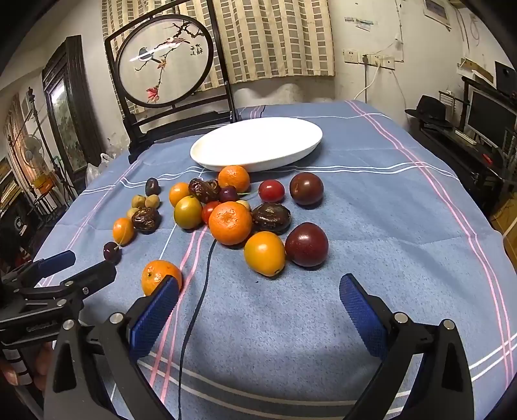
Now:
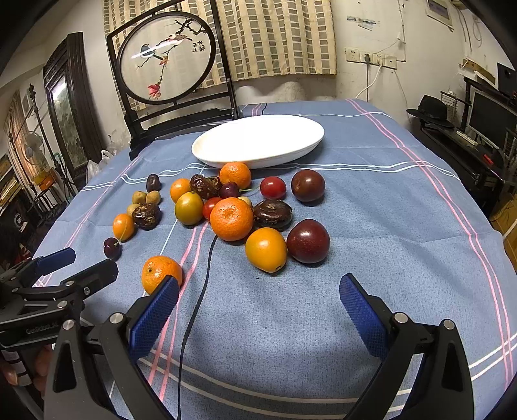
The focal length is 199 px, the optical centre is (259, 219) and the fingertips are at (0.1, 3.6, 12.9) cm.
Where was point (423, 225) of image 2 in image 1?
[423, 227]
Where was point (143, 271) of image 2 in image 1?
[143, 275]
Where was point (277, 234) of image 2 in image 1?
[275, 238]
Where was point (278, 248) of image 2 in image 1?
[276, 252]
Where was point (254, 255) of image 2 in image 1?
[253, 258]
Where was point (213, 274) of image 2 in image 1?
[212, 278]
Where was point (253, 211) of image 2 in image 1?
[251, 215]
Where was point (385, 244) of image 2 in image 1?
[384, 247]
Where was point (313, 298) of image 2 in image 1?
[313, 301]
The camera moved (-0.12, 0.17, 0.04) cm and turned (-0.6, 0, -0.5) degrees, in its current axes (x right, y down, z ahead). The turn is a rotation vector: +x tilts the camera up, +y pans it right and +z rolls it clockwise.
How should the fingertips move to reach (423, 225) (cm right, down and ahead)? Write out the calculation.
In image 1: (423, 227)
Lens distortion: too large to triangulate
Depth by eye ≈ 17.8 cm
Right of the camera ≈ 19.6 cm
Down from the camera ≈ 0.7 cm
Offset = (right, down, depth) − fingertips = (19.6, 0.7, 17.8) − (0.1, 3.6, 12.9) = (19.5, -2.9, 4.9) cm
Between the fingers? no
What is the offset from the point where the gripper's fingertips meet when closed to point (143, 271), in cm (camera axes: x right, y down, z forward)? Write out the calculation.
In image 1: (143, 275)
Lens distortion: too large to triangulate
Depth by eye ≈ 16.2 cm
Right of the camera ≈ -11.0 cm
Down from the camera ≈ 4.9 cm
Offset = (right, down, depth) − fingertips = (-11.0, 4.9, 16.2) − (0.1, 3.6, 12.9) = (-11.1, 1.3, 3.3) cm
Between the fingers? no
